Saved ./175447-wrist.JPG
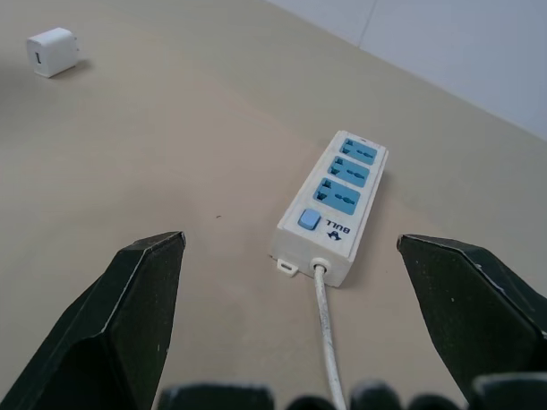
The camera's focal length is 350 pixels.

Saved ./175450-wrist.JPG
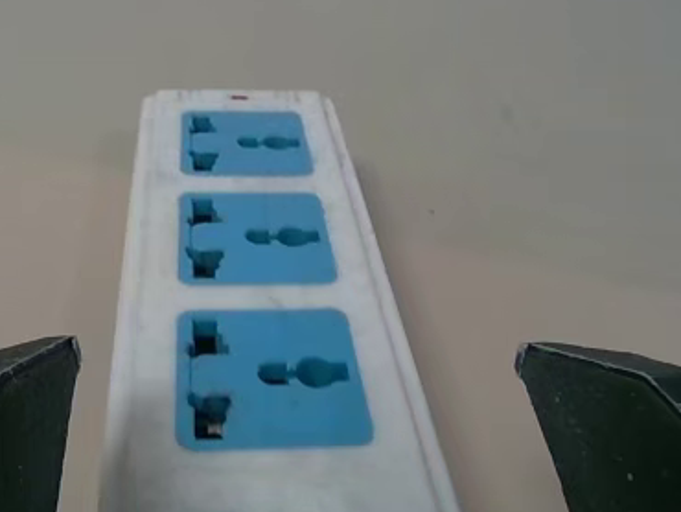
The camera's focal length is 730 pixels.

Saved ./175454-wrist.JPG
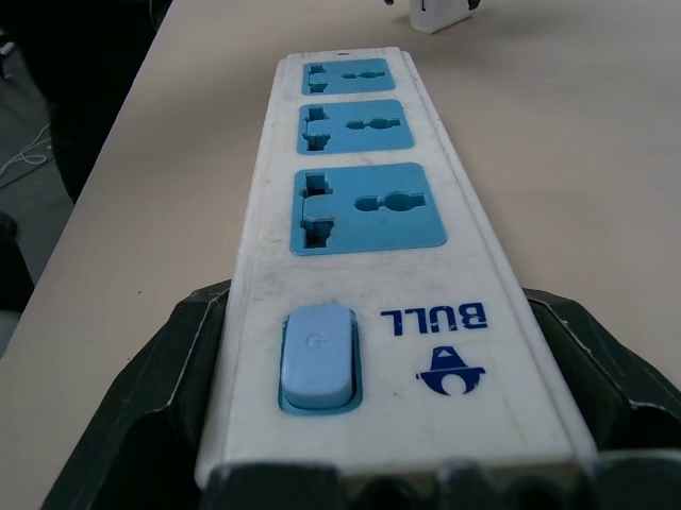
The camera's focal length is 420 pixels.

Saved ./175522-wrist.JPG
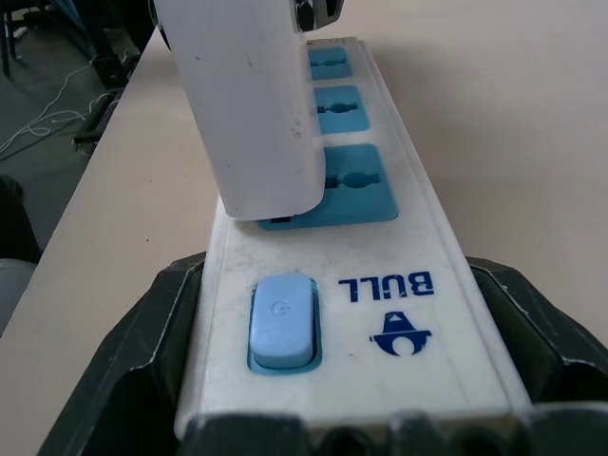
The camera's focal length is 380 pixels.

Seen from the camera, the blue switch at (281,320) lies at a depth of 0.066 metres.
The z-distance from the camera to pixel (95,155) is 0.199 metres.
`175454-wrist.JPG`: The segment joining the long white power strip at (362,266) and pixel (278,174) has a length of 0.042 metres.
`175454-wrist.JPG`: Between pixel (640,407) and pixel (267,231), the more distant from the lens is pixel (267,231).
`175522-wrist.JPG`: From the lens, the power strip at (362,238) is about 0.078 metres away.
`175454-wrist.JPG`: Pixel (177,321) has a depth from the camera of 0.070 metres.
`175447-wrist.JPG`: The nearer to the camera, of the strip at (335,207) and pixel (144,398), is pixel (144,398).
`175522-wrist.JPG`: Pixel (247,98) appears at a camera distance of 0.067 metres.
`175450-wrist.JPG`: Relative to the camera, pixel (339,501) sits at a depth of 0.107 metres.
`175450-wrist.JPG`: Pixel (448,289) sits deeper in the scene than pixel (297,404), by 0.073 metres.
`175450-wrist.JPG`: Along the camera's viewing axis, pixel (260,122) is 0.192 metres out.
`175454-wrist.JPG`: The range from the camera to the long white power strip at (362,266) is 0.081 metres.
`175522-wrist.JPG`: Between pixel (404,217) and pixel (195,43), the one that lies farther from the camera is pixel (404,217).
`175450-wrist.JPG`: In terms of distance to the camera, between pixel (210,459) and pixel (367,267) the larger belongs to pixel (367,267).
